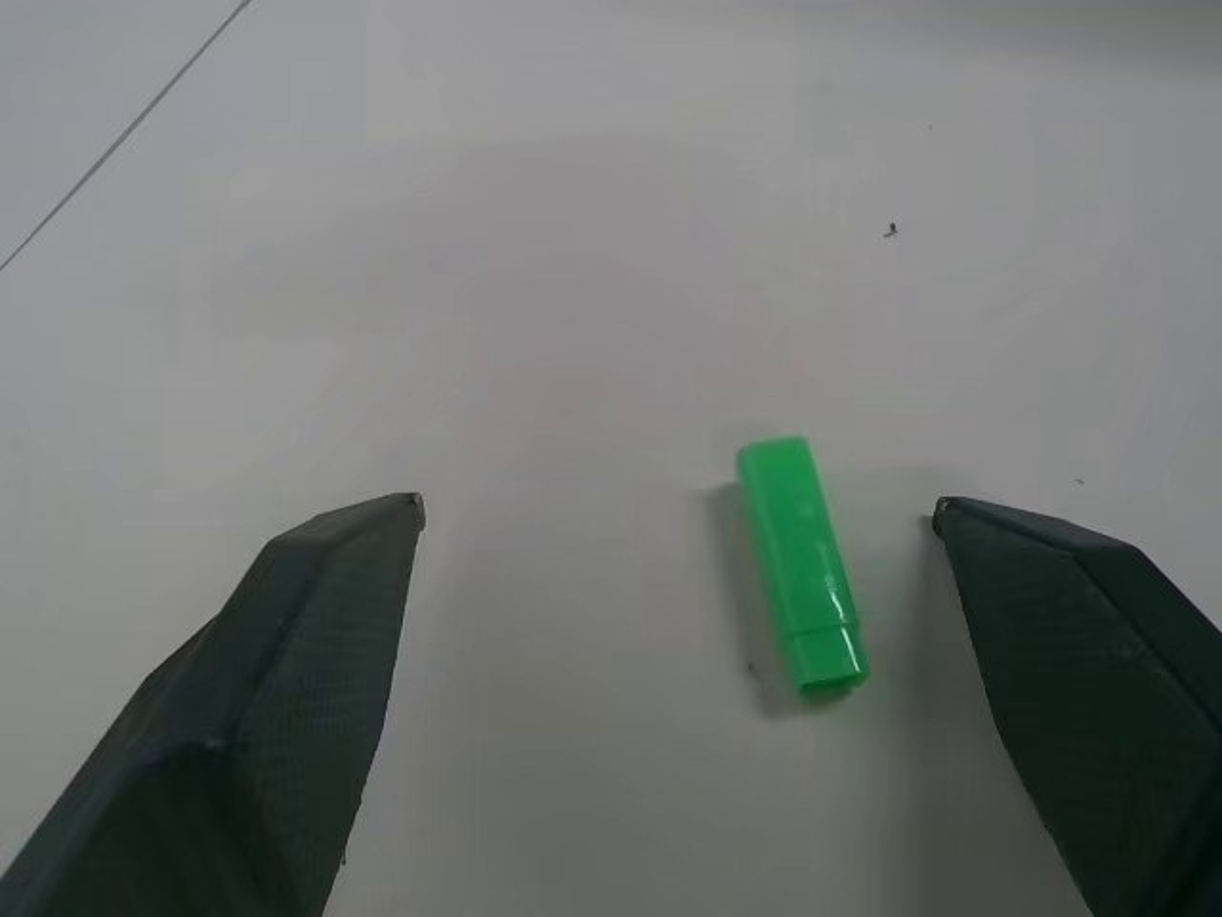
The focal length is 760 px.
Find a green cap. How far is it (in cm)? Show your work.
Position in the image: (787, 507)
Endpoints: (772, 440), (832, 689)
Size in pixels = sqrt((832 - 772)^2 + (689 - 440)^2) = 256 px
Physical size: about 3.2 cm
Depth = focal length * physical size / size in pixels = 760 * 3.2 / 256 = 9.5 cm
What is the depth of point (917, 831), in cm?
8.2
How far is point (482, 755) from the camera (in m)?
0.089
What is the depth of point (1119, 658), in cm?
6.4
